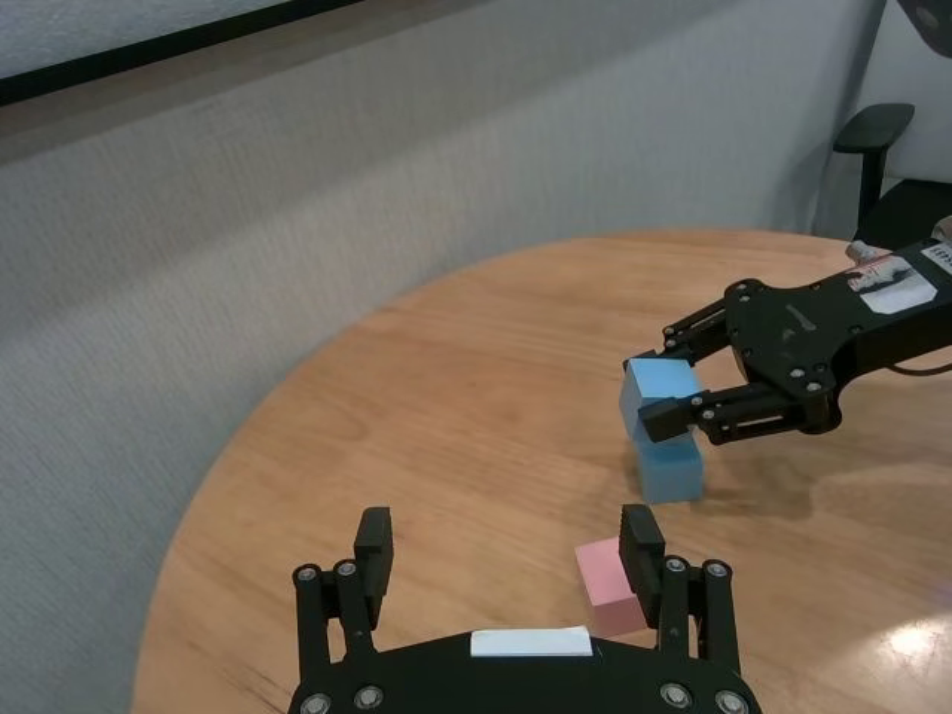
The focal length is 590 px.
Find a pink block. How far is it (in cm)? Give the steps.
Position in the image: (616, 609)
Opposite edges: (599, 542), (621, 632)
Span in pixels = sqrt((621 - 599)^2 + (632 - 542)^2) = 93 px
Real span ≈ 3.9 cm
Depth = focal length * real span / span in pixels = 590 * 3.9 / 93 = 24.7 cm
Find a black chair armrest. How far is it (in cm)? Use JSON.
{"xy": [873, 130], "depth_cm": 99.9}
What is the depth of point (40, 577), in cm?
40.5
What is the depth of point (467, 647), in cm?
10.6
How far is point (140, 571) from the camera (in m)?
0.456
